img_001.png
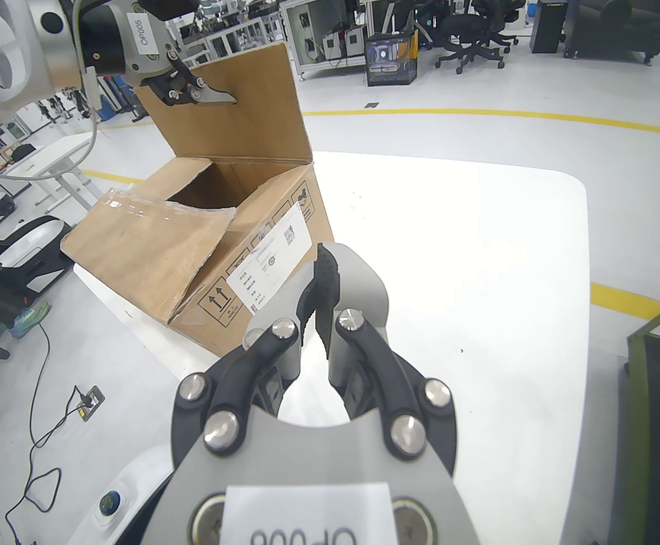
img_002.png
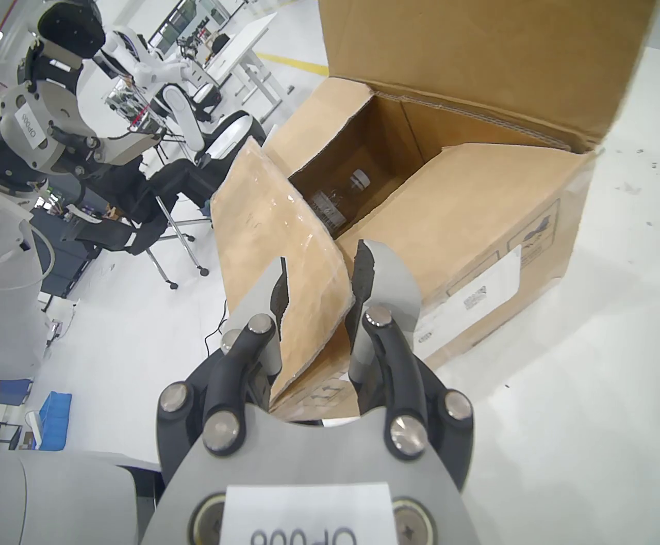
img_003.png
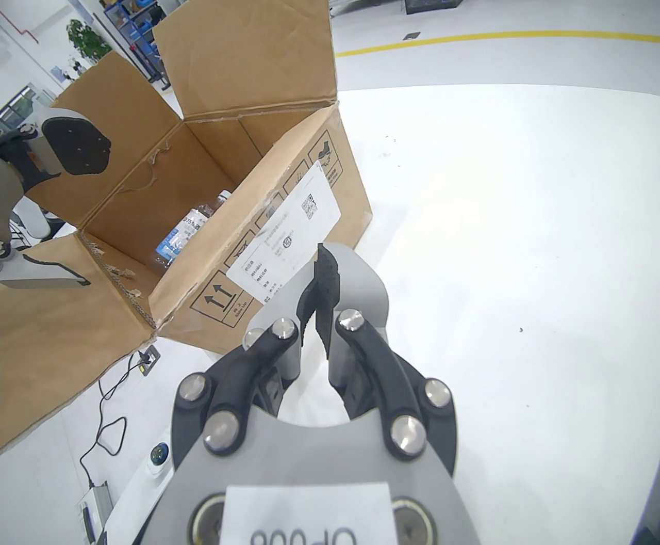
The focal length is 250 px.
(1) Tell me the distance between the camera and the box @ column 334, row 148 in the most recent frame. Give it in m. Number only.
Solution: 0.235
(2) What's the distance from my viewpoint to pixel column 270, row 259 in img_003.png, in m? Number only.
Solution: 0.219
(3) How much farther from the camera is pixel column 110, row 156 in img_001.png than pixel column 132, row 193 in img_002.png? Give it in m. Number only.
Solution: 1.770
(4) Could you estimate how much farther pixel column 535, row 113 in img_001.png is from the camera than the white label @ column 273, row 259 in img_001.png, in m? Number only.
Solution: 1.324
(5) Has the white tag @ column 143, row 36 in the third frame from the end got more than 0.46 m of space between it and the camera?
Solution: No
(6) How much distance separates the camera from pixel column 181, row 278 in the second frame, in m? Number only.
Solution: 2.108
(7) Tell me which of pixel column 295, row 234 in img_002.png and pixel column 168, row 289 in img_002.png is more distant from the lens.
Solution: pixel column 168, row 289 in img_002.png
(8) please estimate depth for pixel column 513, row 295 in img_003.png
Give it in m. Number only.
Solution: 0.229
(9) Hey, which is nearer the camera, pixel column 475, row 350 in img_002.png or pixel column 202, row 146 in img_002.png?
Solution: pixel column 475, row 350 in img_002.png
